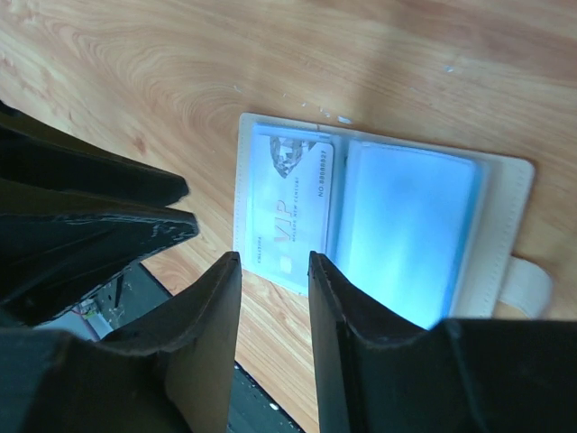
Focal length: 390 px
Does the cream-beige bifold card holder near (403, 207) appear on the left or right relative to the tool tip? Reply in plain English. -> Relative to the gripper, the cream-beige bifold card holder is on the right.
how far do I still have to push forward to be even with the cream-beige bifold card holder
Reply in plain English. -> Along where the gripper points, the separation between its tips and the cream-beige bifold card holder is 0.04 m.
